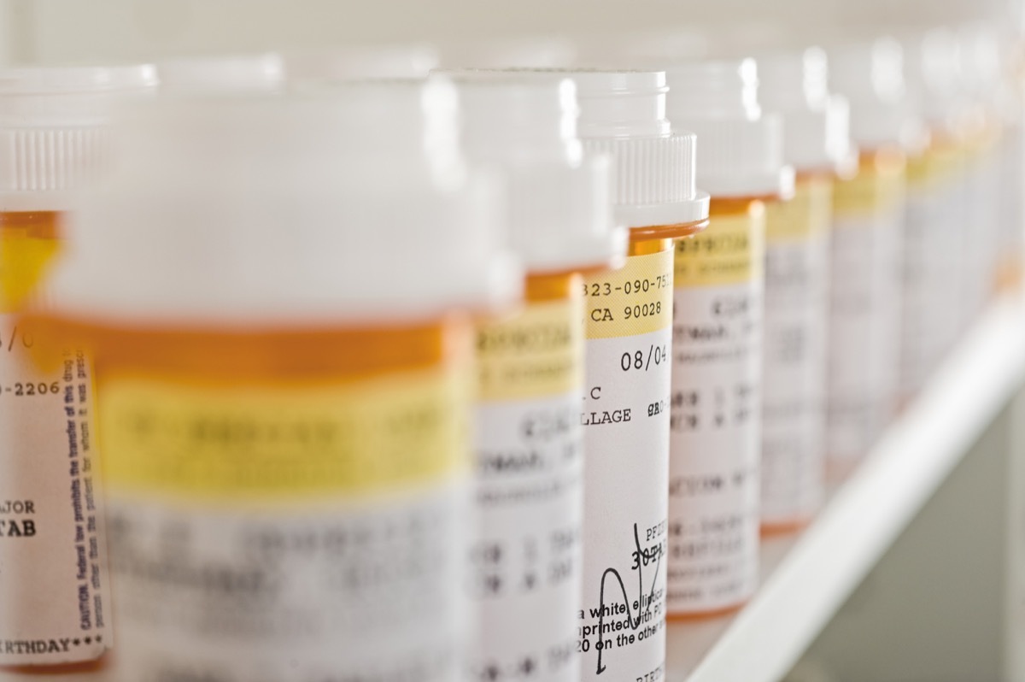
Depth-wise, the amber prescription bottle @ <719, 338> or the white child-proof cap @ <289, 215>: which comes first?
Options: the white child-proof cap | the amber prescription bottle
the white child-proof cap

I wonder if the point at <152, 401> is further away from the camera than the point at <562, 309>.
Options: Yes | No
No

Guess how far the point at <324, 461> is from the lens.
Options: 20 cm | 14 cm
20 cm

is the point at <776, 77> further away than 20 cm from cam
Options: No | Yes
Yes

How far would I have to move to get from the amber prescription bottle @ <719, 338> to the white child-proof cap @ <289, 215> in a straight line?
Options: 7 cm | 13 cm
13 cm

